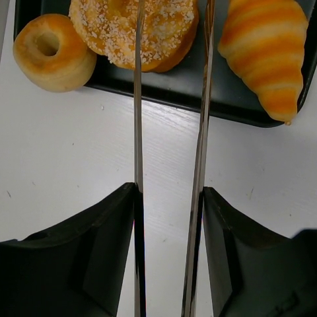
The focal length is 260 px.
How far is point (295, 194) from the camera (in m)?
0.31
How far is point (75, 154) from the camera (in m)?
0.35
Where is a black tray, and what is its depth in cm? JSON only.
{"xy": [191, 92], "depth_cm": 30.5}
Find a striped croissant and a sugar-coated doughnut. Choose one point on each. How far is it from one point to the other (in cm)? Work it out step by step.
Striped croissant: at (267, 52), depth ≈ 23.5 cm
Sugar-coated doughnut: at (165, 26), depth ≈ 22.4 cm
Difference across the image ≈ 9.5 cm
Depth difference = 23.5 - 22.4 = 1.1 cm
Straight-line distance = √(difference across the image² + depth difference²) = √(9.5² + 1.1²) = 9.6 cm
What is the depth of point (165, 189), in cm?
33.8
